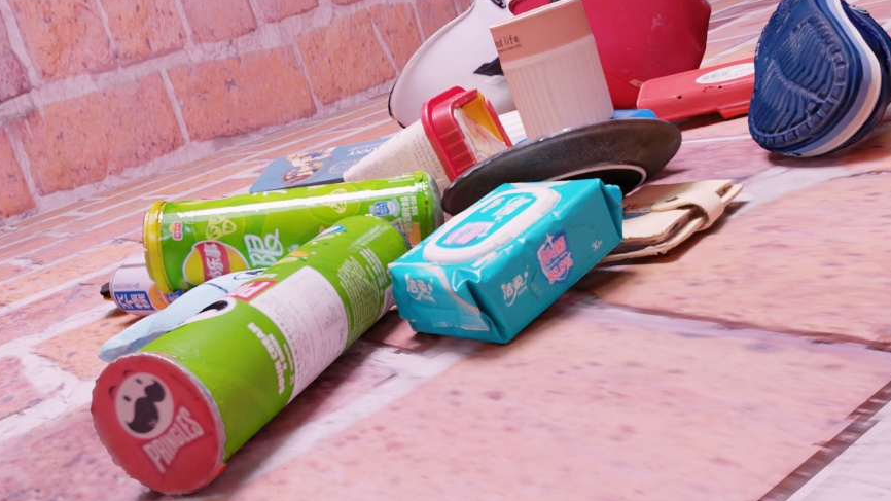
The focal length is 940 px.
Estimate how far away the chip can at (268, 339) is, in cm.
53.4
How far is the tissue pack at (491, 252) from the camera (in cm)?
56.0
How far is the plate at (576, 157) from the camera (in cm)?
67.7
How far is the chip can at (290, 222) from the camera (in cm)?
72.0
